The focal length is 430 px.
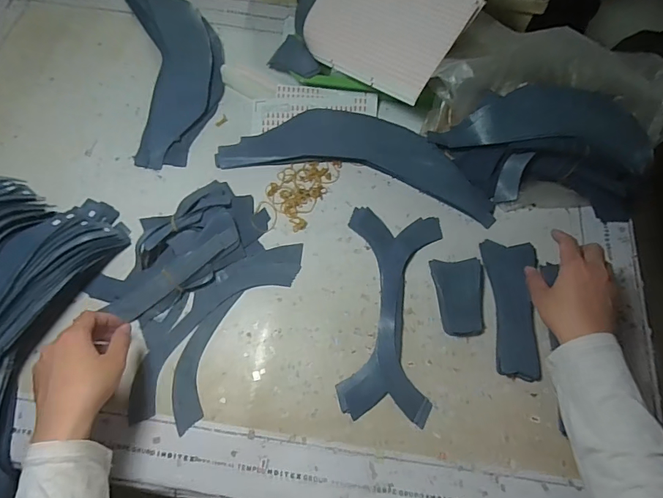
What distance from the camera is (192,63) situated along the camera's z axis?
62.3 cm

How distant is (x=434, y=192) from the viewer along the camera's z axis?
0.584 metres

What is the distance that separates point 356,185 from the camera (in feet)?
1.916

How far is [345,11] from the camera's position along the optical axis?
1.990 ft

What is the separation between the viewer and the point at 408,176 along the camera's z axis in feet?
1.926

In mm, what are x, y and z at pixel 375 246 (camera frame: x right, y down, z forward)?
(56, -3, 548)

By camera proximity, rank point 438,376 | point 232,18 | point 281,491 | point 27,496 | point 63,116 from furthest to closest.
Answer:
1. point 232,18
2. point 63,116
3. point 438,376
4. point 281,491
5. point 27,496

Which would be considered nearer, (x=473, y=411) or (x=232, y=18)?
(x=473, y=411)

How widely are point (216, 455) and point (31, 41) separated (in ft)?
2.225

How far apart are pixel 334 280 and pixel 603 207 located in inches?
14.52

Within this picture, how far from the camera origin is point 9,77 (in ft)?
2.085

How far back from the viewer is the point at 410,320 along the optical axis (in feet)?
1.672

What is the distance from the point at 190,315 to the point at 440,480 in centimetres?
32.7

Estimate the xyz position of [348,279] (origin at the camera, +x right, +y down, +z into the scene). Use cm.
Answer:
(2.1, 3.8, 53.1)

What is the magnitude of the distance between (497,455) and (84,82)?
74.2 centimetres

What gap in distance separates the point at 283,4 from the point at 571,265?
2.046ft

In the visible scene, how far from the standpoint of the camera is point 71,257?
0.476 meters

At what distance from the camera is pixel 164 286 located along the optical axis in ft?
1.625

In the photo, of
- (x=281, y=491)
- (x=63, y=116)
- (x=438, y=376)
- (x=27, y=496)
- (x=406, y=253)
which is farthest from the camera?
(x=63, y=116)

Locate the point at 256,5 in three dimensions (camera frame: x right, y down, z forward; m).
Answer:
(-0.127, -0.412, 0.728)

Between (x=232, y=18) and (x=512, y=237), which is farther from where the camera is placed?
(x=232, y=18)

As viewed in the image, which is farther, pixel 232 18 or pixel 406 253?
pixel 232 18

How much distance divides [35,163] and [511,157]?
634 mm
